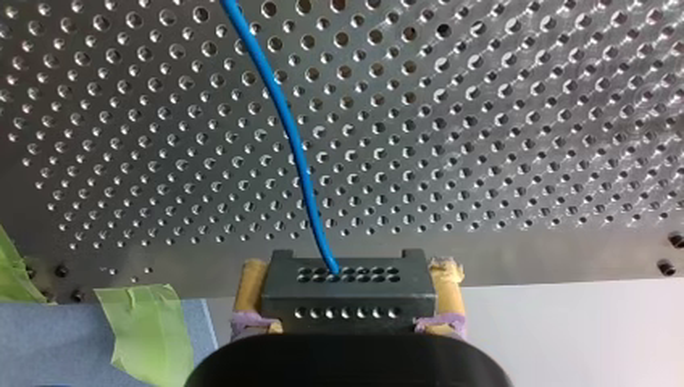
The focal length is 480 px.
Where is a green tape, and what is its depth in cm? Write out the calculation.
Position in the image: (144, 310)
Endpoints: (115, 342), (186, 326)
Size in pixels = sqrt((186 - 115)**2 + (342 - 326)**2) = 73 px
True size ~ 7.1 cm
Depth = focal length * true size / size in pixels = 480 * 7.1 / 73 = 46.7 cm
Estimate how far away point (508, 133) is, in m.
0.324
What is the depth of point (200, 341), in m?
0.475
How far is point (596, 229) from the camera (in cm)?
37.4
